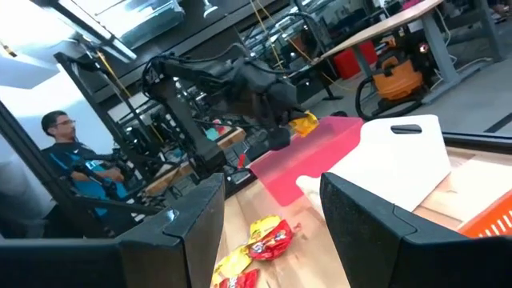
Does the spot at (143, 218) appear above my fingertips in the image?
no
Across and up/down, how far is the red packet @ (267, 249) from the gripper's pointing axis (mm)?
right: 10 millimeters / down: 246 millimeters
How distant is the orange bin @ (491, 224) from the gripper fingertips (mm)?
222 millimeters
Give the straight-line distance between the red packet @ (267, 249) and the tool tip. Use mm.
337 millimeters
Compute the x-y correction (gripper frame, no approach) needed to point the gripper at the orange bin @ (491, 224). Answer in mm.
right: 188 millimeters / down: 84 millimeters
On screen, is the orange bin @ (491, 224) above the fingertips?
no
